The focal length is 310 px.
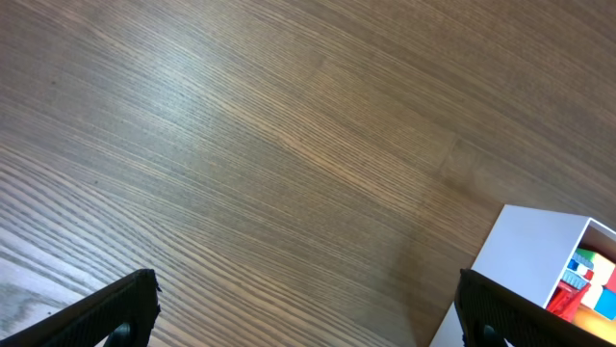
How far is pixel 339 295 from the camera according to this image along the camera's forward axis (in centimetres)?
31.6

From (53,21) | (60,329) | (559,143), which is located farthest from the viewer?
(559,143)

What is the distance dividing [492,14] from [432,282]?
0.295m

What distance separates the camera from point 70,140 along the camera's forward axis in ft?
0.938

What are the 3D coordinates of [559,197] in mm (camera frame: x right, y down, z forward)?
(281, 25, 346)

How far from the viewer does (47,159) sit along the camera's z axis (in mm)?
284

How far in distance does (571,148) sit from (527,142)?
2.15 inches

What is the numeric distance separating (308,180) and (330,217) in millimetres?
43

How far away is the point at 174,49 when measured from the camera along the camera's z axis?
0.973 feet

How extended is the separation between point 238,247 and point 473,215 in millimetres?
248

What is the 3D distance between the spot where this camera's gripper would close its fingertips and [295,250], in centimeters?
22.0

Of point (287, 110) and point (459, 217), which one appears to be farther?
point (459, 217)

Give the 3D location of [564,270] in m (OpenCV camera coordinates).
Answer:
(0.199, 0.074, 0.240)

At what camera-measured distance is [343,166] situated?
31.6 centimetres

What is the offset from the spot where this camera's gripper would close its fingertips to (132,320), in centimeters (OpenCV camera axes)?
(-4.6, 0.5, -1.3)

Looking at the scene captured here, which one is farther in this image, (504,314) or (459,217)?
(459,217)

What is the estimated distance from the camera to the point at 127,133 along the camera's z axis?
29.2cm

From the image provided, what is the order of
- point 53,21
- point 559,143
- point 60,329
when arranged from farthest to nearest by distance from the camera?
point 559,143 > point 53,21 > point 60,329

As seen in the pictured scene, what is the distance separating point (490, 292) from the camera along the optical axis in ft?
0.257

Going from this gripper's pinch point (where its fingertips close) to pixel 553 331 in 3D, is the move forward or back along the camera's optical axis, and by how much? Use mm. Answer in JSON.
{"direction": "back", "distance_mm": 36}

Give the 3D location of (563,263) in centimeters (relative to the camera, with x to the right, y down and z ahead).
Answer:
(20.0, 7.0, 24.2)

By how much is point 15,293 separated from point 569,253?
0.473 metres

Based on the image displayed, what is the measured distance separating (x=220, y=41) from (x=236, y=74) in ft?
0.114

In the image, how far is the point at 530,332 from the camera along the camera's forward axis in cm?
6.4

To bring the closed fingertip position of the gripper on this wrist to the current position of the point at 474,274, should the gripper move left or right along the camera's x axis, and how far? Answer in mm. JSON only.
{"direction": "right", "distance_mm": 48}

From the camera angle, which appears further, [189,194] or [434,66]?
[434,66]

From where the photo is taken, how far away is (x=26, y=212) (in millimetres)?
282
